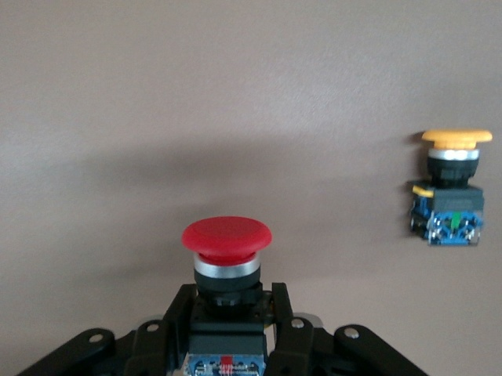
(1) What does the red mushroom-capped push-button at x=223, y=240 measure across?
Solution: About 37 millimeters
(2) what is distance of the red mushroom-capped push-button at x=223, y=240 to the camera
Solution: About 123 millimeters
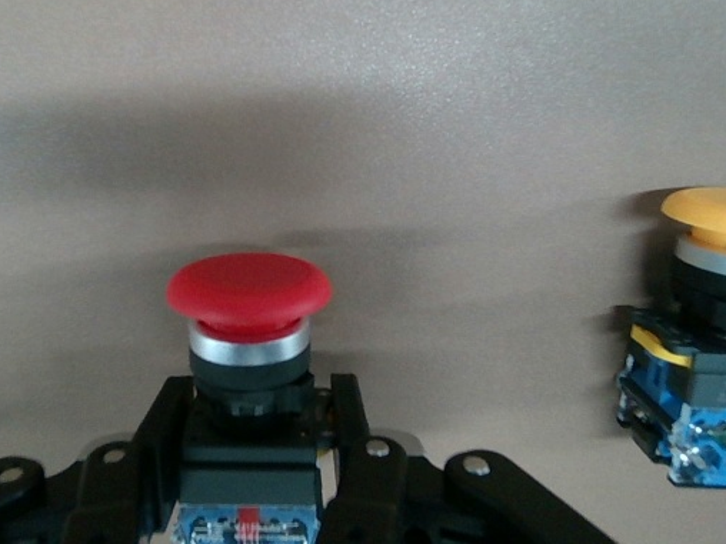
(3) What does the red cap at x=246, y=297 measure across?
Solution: About 37 millimeters
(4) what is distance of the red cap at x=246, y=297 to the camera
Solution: About 124 millimeters
